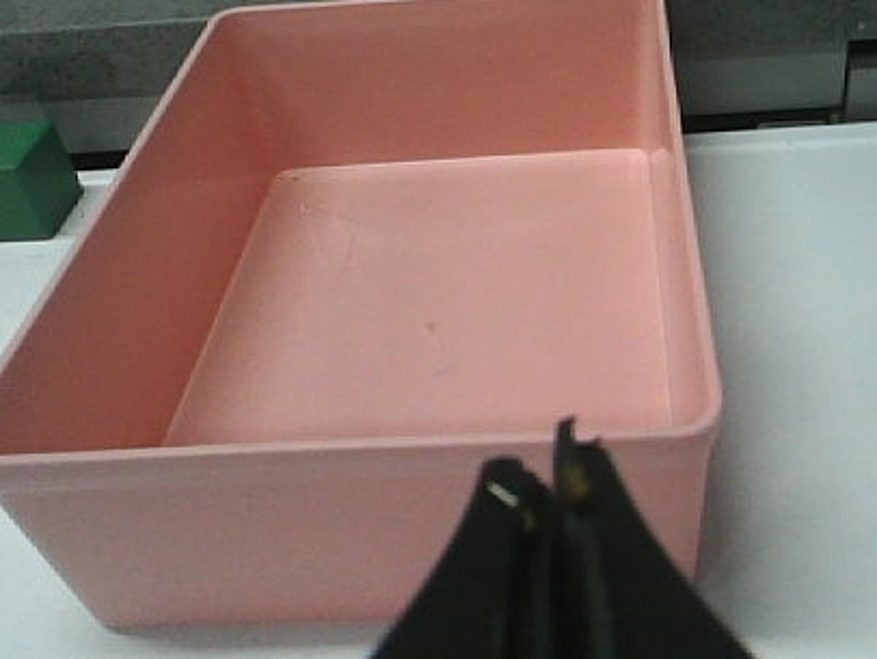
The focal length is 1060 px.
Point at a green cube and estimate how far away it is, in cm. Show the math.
Pixel: (9, 182)
Endpoints: (5, 125), (11, 239)
Apparent size = sqrt((11 - 5)**2 + (239 - 125)**2) = 114 px
True size ~ 6.4 cm
Depth = focal length * true size / apparent size = 1060 * 6.4 / 114 = 59.5 cm
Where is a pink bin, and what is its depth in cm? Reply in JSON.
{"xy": [389, 243], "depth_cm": 55.8}
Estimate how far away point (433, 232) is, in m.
0.564
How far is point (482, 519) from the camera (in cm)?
9.6
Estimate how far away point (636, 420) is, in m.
0.446
